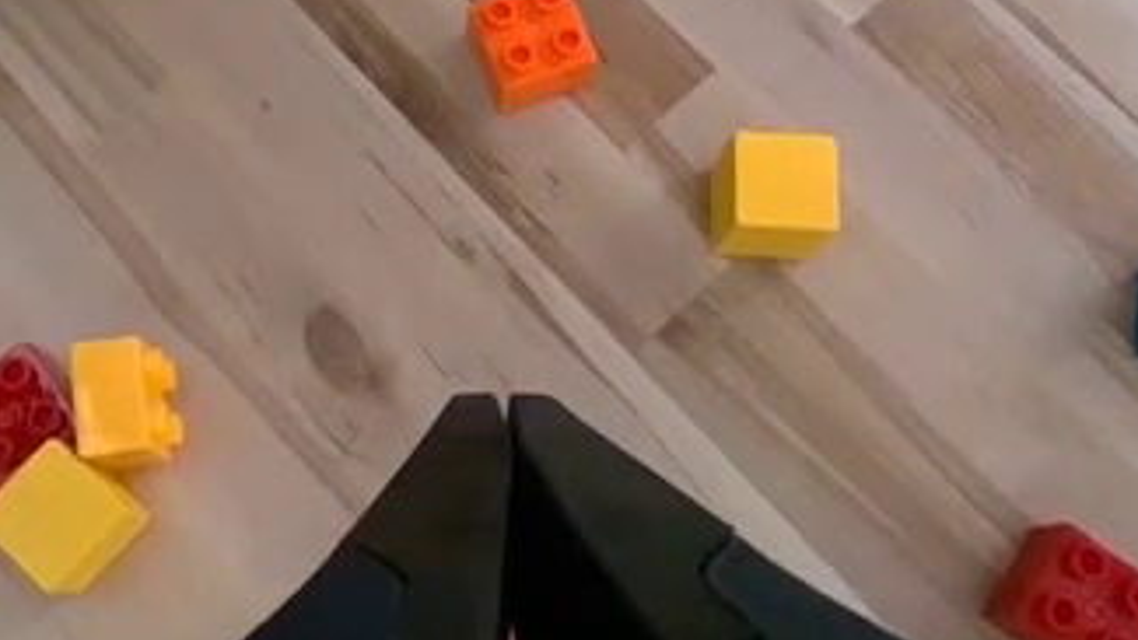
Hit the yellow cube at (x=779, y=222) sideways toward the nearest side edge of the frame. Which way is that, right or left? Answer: Right
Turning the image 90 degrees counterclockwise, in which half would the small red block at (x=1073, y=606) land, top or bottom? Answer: Top
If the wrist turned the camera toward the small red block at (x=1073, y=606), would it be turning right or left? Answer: Right
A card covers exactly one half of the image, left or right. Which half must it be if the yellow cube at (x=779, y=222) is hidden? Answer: Right
